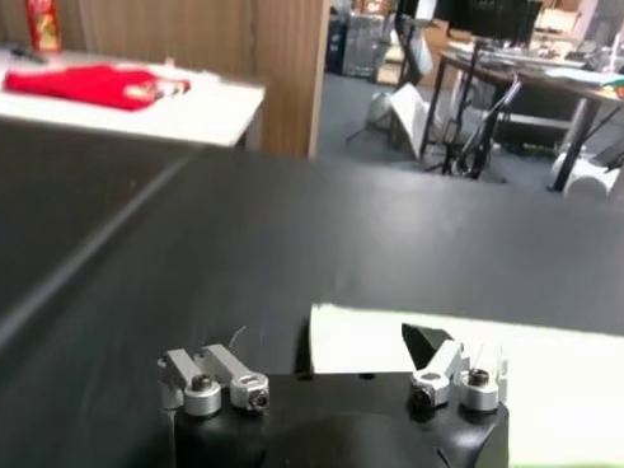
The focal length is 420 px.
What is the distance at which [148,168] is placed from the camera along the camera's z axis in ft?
1.63

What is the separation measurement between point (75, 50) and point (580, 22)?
24.119ft

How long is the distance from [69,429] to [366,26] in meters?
6.29

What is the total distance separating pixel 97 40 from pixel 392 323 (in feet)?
4.24

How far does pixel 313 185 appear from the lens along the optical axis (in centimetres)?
50.6

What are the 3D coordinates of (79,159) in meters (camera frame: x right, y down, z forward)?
(-0.278, -0.089, 0.495)

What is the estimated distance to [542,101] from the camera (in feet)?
11.66

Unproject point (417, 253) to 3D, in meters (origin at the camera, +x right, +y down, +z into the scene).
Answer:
(0.100, 0.019, 0.397)

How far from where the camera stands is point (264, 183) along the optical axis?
0.49m

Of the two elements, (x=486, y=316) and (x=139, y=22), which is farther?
(x=139, y=22)

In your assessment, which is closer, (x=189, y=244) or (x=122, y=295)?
(x=122, y=295)

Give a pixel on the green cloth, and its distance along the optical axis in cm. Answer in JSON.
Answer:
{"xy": [564, 380], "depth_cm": 26.5}

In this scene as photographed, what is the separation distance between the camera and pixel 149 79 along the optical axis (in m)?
0.81

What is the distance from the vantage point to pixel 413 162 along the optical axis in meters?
3.10

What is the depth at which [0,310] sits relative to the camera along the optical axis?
270 mm

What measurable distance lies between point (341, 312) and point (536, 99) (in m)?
3.97

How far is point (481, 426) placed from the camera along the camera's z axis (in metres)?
0.15
